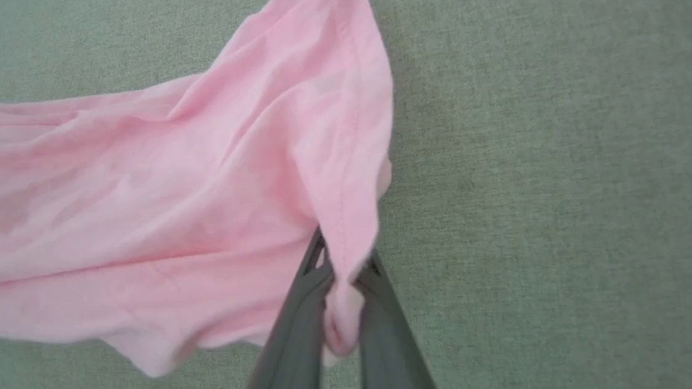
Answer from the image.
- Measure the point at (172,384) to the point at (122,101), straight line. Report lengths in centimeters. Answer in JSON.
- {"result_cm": 15.7}
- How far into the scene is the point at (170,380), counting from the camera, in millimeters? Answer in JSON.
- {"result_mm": 159}
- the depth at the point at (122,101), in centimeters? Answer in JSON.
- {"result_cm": 16.3}
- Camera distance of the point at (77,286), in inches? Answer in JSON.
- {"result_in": 5.3}
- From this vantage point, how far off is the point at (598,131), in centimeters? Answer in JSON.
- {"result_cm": 12.7}
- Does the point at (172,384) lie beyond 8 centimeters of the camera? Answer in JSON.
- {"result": true}
